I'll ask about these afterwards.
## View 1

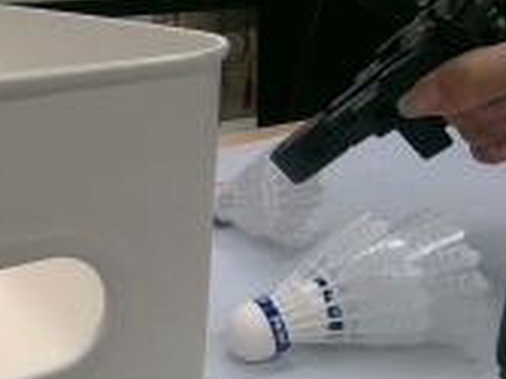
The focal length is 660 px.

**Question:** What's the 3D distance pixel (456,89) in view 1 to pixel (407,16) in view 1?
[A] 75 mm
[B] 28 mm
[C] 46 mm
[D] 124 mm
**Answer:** [C] 46 mm

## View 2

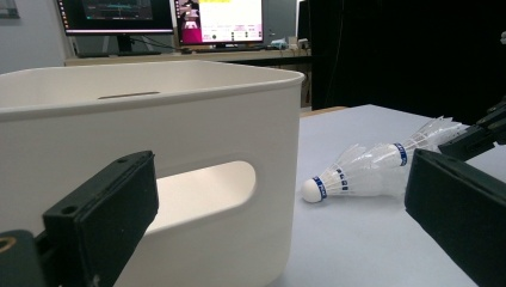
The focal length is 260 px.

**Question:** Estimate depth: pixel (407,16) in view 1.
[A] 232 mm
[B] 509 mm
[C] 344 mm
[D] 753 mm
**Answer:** [C] 344 mm

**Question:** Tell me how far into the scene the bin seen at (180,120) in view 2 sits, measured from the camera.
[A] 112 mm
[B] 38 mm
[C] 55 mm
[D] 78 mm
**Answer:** [A] 112 mm

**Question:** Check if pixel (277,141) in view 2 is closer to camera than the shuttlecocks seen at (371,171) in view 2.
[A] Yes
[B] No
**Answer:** [A] Yes

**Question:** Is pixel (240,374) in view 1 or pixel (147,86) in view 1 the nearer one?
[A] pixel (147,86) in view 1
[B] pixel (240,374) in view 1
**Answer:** [A] pixel (147,86) in view 1

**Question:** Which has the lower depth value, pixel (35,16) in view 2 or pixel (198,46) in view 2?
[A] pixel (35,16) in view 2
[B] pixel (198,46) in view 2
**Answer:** [A] pixel (35,16) in view 2

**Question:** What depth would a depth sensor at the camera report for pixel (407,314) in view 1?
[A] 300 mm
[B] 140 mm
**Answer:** [A] 300 mm

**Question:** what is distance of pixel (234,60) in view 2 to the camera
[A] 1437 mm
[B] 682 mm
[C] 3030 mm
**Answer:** [A] 1437 mm

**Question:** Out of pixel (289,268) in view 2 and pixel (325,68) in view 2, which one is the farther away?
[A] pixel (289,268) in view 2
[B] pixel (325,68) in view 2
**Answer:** [B] pixel (325,68) in view 2

